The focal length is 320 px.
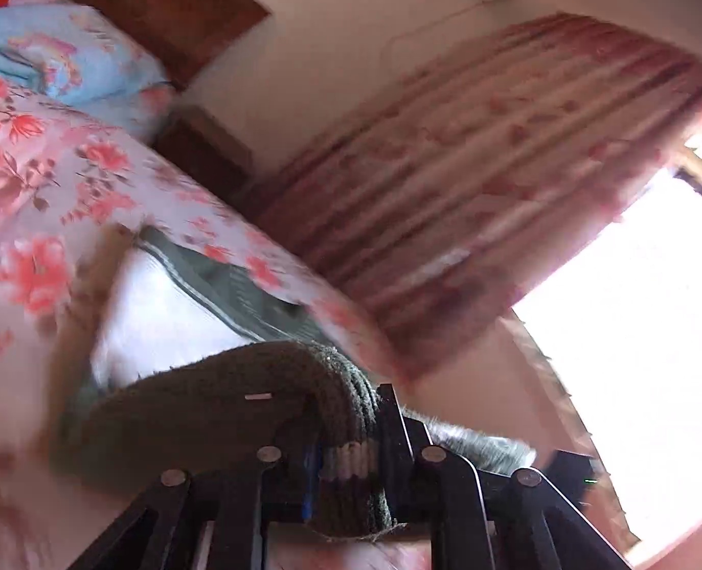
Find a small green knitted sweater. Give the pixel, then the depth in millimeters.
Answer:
(208,414), 109 millimeters

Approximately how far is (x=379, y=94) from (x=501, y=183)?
104.2 centimetres

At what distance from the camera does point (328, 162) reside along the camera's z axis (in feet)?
4.526

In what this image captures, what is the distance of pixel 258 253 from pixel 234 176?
1.092 m

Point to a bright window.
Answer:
(658, 338)

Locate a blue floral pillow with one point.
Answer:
[60,57]

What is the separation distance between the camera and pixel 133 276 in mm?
209

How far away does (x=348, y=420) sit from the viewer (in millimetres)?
92

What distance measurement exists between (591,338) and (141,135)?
1.610 metres

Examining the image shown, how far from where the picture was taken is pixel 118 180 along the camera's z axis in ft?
0.877

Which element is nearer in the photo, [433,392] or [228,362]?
[228,362]

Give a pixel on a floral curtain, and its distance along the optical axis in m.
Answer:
(479, 184), 0.834 m

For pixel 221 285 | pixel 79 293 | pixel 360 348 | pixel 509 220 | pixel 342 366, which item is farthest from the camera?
pixel 509 220

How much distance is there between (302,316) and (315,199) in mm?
914

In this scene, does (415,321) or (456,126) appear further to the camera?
(456,126)

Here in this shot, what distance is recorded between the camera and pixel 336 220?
1.118 meters

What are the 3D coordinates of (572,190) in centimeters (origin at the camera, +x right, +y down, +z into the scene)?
(61.0, -27.3, 68.2)

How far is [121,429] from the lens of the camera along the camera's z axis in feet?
0.353

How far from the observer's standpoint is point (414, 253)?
0.803m

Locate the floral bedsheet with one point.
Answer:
(19, 184)

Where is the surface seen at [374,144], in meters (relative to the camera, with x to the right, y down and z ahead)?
(0.100, -0.601, 1.249)

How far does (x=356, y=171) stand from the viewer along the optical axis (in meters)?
1.216
